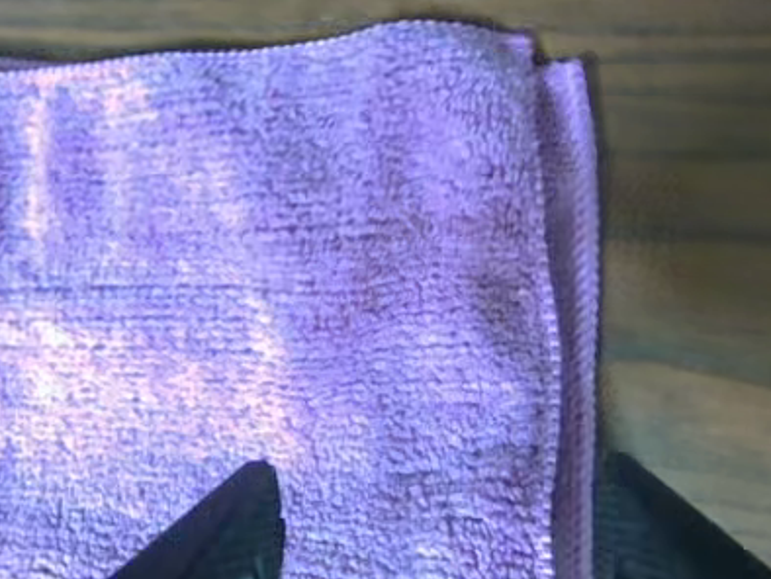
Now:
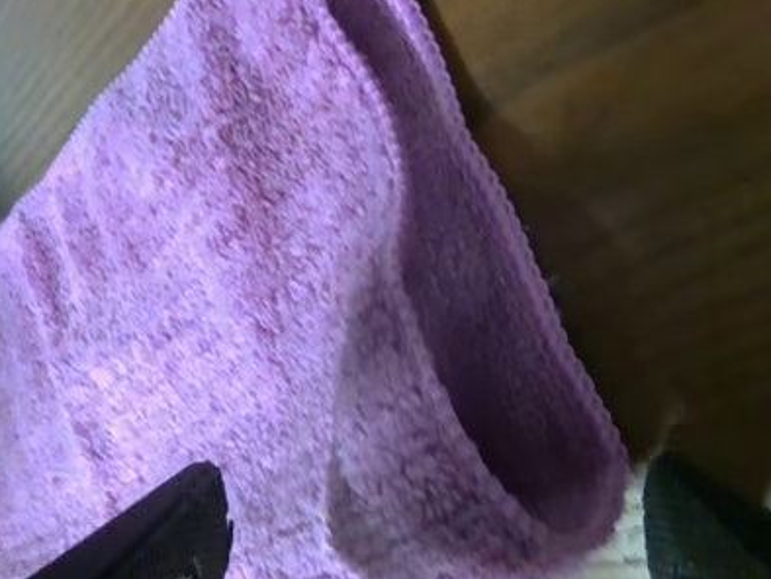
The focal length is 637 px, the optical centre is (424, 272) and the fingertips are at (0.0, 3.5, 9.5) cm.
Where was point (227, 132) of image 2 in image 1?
[371, 244]
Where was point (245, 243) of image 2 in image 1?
[335, 339]
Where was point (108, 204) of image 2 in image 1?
[143, 175]
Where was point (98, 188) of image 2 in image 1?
[137, 152]
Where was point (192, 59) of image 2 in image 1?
[358, 146]
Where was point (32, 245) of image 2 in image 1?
out of view
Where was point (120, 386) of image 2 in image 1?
[75, 353]
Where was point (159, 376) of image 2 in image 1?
[138, 370]
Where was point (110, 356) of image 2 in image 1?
[75, 322]
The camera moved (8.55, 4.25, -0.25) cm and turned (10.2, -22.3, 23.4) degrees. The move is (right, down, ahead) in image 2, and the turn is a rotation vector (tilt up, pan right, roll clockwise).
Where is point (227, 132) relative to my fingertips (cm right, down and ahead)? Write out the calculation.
Match in image 1: (371, 244)
Lens distortion: small
Without the rotation = (371, 244) rotated by (-10.2, 22.3, -23.4) degrees = (636, 330)
Shift in x = 636 − 227 = 409 px
Pixels from centre = 636 − 424 = 212 px
Depth = (focal length × move right − pixels from centre × move ahead) ÷ shift = (637 × 8.55 − 212 × (-0.25)) ÷ 409 = (5446.35 − (-53)) ÷ 409 = 5499.35 ÷ 409 = 13.4 cm
Right of the camera = (x − centre x) × depth ÷ focal length = (227 − 424) × 13.4 ÷ 637 = -4.1 cm
Down from the camera = (y − centre y) × depth ÷ focal length = (132 − 272) × 13.4 ÷ 637 = -2.9 cm
From the fingertips = (right, down, depth) − fingertips = (-4.1, -2.9, 13.4) − (0.0, 3.5, 9.5) = (-4.1, -6.4, 3.9) cm
Is that point where the fingertips would close? no
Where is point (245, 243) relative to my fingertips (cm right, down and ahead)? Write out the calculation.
Match in image 1: (335, 339)
Lens distortion: small
Without the rotation = (335, 339) rotated by (-10.2, 22.3, -23.4) degrees = (644, 439)
Shift in x = 644 − 245 = 399 px
Pixels from centre = 644 − 424 = 220 px
Depth = (focal length × move right − pixels from centre × move ahead) ÷ shift = (637 × 8.55 − 220 × (-0.25)) ÷ 399 = (5446.35 − (-55)) ÷ 399 = 5501.35 ÷ 399 = 13.8 cm
Right of the camera = (x − centre x) × depth ÷ focal length = (245 − 424) × 13.8 ÷ 637 = -3.9 cm
Down from the camera = (y − centre y) × depth ÷ focal length = (243 − 272) × 13.8 ÷ 637 = -0.6 cm
From the fingertips = (right, down, depth) − fingertips = (-3.9, -0.6, 13.8) − (0.0, 3.5, 9.5) = (-3.9, -4.1, 4.3) cm
Is that point where the fingertips would close? no
